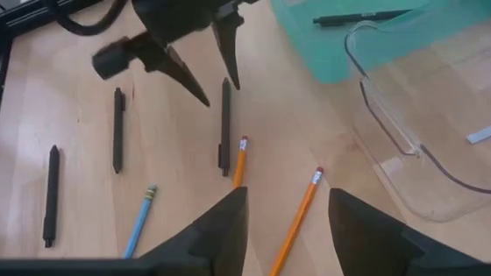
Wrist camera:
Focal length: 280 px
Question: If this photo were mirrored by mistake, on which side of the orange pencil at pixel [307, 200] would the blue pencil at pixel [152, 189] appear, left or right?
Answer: right

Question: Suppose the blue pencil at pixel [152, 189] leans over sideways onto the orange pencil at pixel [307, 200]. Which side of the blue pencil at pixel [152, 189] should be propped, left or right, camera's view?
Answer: right

